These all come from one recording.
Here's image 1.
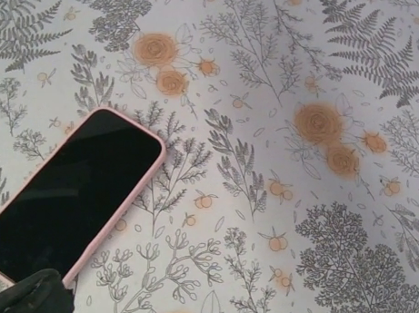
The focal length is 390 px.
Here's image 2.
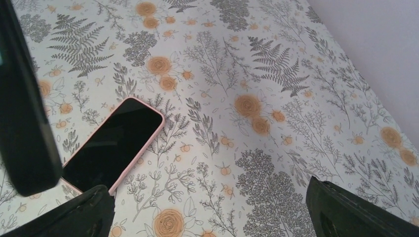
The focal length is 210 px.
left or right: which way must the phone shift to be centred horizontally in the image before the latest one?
right
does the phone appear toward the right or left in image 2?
left
